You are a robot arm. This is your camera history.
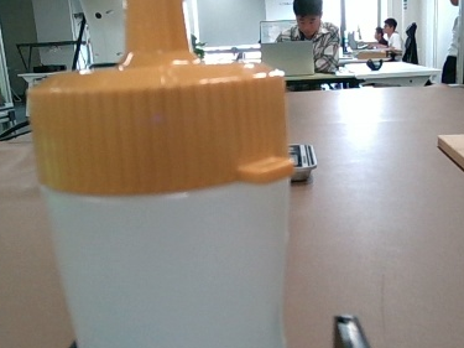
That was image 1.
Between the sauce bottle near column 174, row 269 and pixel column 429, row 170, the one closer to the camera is the sauce bottle near column 174, row 269.
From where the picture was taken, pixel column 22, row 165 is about 77.8cm away.
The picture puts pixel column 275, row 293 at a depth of 9.9cm.
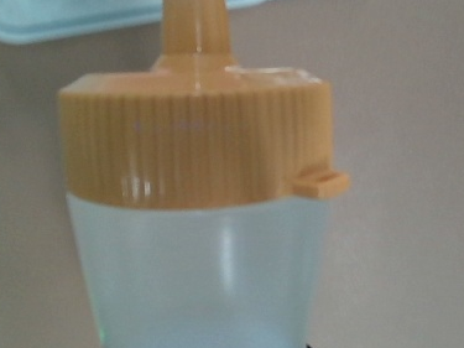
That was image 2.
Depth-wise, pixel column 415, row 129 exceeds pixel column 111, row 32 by 4.3cm.
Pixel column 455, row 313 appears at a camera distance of 42.1cm.
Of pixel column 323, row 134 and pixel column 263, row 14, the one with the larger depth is pixel column 263, row 14.
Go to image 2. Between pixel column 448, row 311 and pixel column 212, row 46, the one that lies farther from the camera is pixel column 448, row 311.
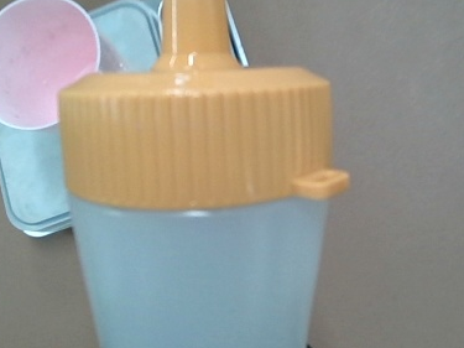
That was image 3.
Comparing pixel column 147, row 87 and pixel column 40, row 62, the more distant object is pixel column 40, row 62.
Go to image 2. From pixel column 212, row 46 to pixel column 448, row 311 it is 40.6cm.
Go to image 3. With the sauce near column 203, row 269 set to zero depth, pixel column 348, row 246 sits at 25.7cm.
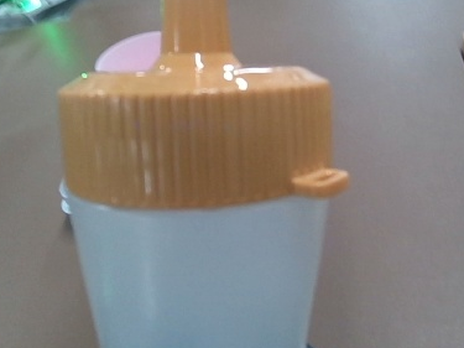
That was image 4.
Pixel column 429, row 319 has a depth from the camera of 30.5cm.
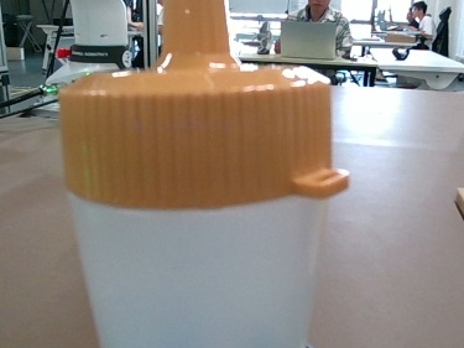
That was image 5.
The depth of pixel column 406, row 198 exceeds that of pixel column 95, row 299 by 51.6cm.
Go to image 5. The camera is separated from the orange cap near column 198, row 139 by 7.1cm.
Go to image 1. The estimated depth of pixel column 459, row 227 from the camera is 41.2cm.
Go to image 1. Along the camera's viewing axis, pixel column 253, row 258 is 9.0cm out.
